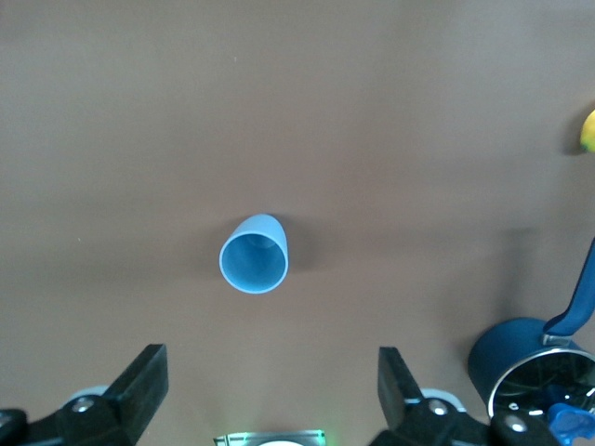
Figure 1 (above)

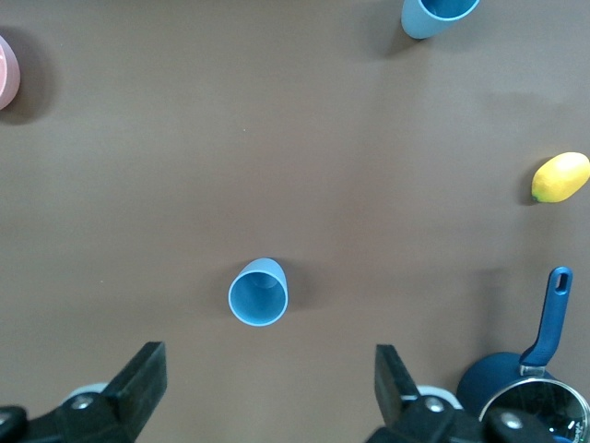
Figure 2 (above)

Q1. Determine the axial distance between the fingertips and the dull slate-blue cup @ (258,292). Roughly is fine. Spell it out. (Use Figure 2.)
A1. Fifteen inches

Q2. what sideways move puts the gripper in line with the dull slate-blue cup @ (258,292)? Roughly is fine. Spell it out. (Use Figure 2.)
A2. Left two inches

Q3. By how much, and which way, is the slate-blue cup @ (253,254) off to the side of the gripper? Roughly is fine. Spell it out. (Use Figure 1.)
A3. Left two inches

